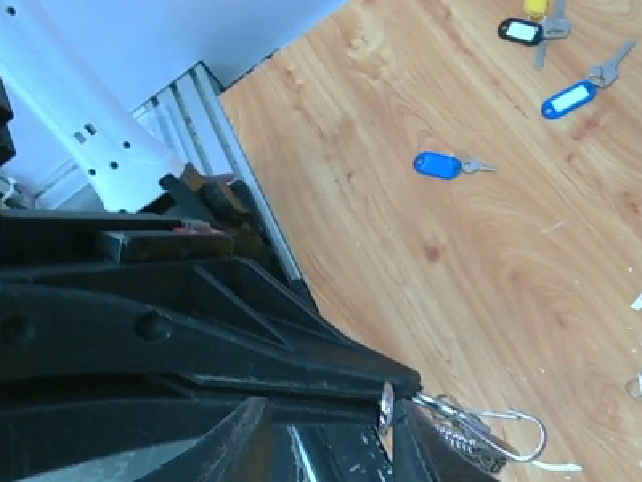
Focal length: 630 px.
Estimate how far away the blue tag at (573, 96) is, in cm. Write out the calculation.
Real size ≈ 4.8 cm
Opposite edges: (543, 113), (594, 86)
Size in pixels = √((594 − 543)² + (113 − 86)²) = 58 px
Depth = focal length × real size / size in pixels = 630 × 4.8 / 58 = 52.1 cm
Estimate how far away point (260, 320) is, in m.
0.195
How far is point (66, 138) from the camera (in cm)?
45.5
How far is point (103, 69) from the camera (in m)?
0.733
